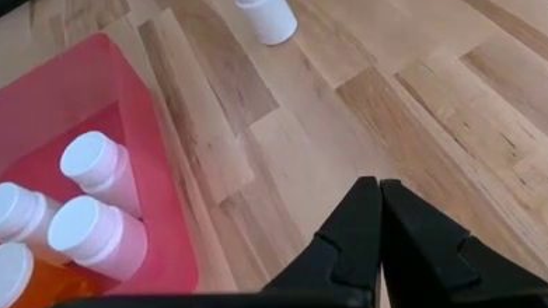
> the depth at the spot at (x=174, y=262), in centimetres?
The camera is 30 cm from the spot at (x=174, y=262).
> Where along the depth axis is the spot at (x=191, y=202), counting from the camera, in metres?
Roughly 0.37 m.
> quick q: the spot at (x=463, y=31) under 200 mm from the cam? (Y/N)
N
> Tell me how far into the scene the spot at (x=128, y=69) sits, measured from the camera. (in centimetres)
Estimated at 42 cm.
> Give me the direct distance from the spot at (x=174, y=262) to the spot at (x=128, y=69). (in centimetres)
~20 cm
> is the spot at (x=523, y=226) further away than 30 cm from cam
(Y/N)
N
